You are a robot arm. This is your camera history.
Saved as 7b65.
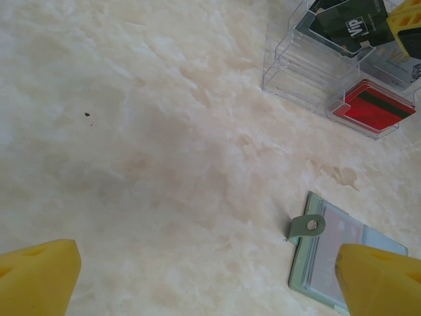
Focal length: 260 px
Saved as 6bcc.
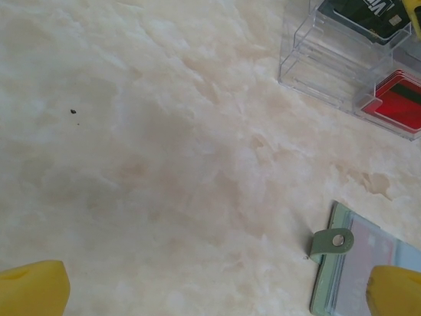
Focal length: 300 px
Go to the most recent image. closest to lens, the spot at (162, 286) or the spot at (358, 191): the spot at (162, 286)
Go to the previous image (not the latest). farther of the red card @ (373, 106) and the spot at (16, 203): the red card @ (373, 106)
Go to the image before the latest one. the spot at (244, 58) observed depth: 0.31 meters
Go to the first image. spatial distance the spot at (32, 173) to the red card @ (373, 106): 0.37 meters
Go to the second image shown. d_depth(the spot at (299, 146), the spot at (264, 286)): 0.06 meters
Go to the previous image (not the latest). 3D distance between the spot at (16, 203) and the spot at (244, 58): 0.27 meters
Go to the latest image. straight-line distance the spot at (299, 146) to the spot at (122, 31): 0.19 meters
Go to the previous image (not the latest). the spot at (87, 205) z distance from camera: 0.20 meters
